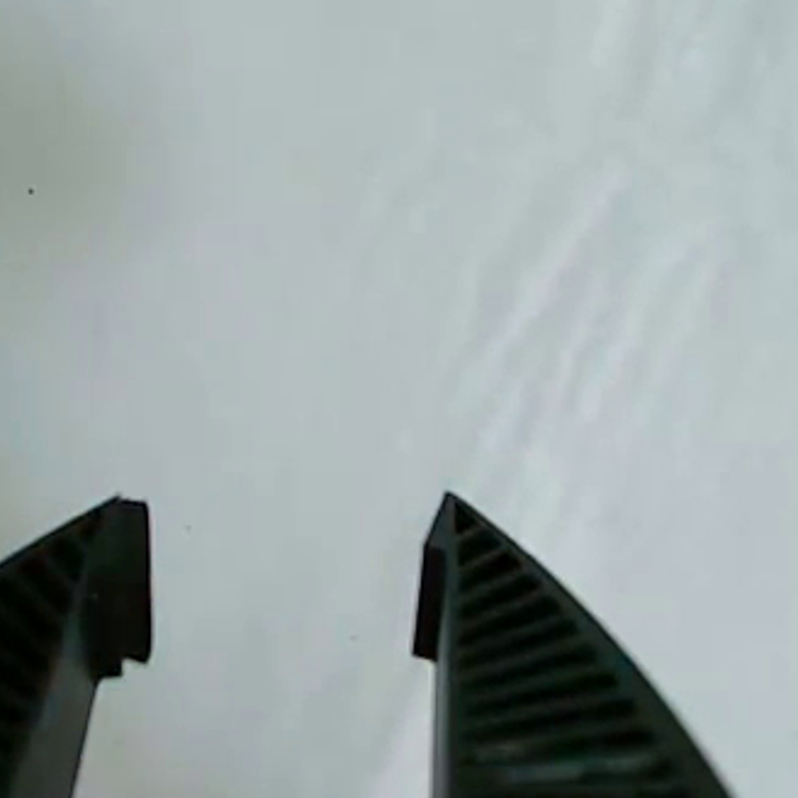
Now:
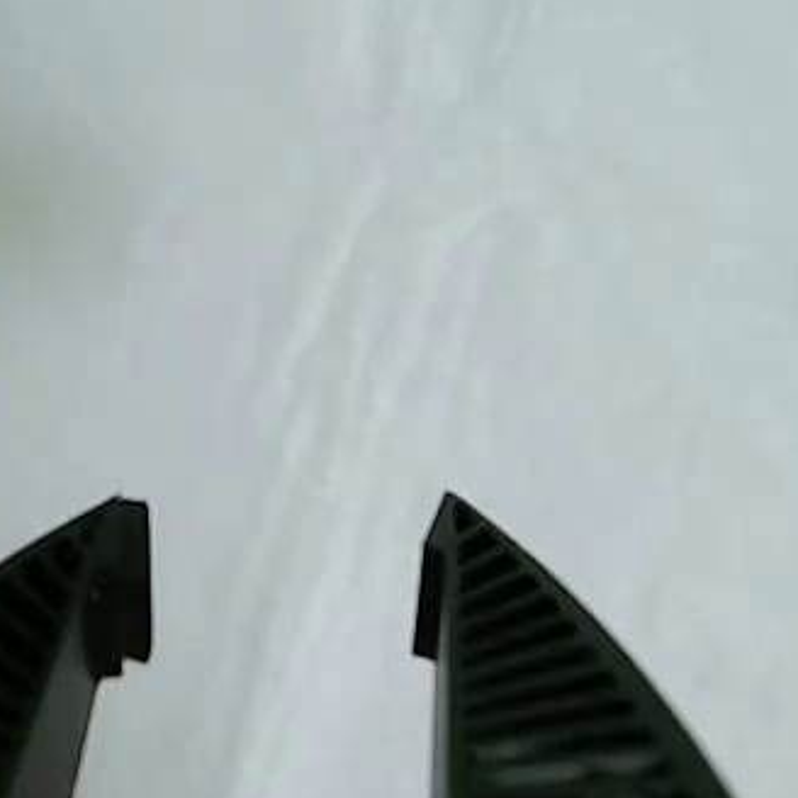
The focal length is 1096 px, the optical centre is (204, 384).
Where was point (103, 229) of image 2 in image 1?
[328, 195]
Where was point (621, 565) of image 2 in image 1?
out of view
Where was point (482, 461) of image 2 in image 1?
[683, 467]
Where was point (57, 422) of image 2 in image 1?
[258, 378]
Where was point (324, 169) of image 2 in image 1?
[559, 160]
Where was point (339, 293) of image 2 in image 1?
[558, 284]
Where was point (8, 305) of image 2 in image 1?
[224, 258]
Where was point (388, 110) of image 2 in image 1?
[631, 110]
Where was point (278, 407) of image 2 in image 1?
[482, 389]
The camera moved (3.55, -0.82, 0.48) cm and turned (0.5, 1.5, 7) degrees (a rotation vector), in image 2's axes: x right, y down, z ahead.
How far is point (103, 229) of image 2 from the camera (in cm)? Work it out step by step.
In image 1: (328, 195)
Lens distortion: small
Corrected for the turn = (328, 195) rotated by (-0.5, -1.5, -7) degrees = (276, 193)
Disparity in x = 276 - 103 = 173 px
Pixels from centre = 276 - 204 = 72 px
Depth = (focal length * move right - pixels from centre * move ahead) / disparity = (1096 * 3.55 - 72 * 0.48) / 173 = (3890.8 - 34.56) / 173 = 3856.24 / 173 = 22.3 cm
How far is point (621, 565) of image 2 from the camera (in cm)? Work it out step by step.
In image 1: out of view, so can't triangulate
Estimated depth ≈ 21.1 cm
